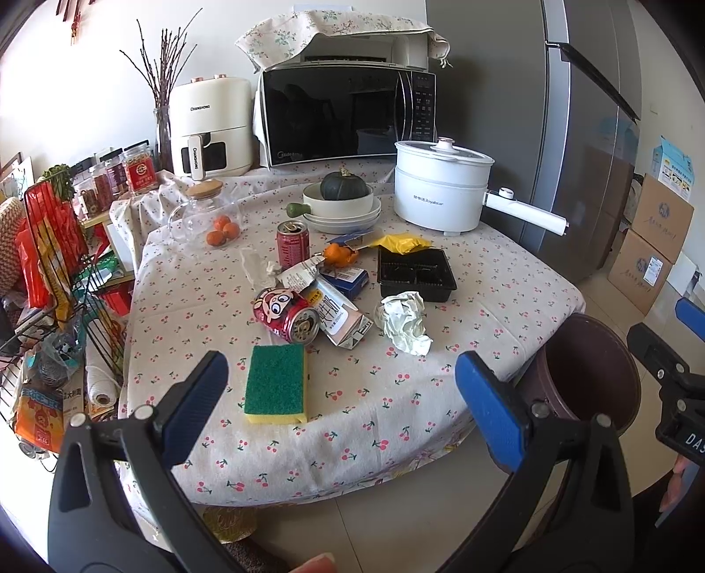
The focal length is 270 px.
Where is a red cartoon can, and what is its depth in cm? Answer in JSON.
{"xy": [282, 311], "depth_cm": 30.5}
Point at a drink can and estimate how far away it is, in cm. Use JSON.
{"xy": [292, 233], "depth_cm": 40.0}
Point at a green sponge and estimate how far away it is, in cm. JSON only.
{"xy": [275, 395], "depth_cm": 24.4}
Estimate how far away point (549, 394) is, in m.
0.269
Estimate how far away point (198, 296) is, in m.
0.410
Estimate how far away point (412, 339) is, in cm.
30.2
